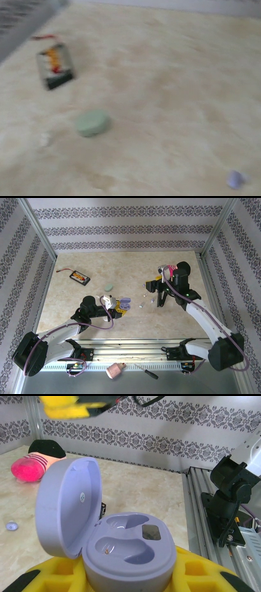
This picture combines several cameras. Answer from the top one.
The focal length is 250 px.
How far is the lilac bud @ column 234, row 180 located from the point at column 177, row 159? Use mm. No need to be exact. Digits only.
84

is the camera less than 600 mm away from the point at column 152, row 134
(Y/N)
Y

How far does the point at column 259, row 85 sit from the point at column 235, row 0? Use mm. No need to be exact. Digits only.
205

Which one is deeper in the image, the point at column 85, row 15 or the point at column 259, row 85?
point at column 85, row 15

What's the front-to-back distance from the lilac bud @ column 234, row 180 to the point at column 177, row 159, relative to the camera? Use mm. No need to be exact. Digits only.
56

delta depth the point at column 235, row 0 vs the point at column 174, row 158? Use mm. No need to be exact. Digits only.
150

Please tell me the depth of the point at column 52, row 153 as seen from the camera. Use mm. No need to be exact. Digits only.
436

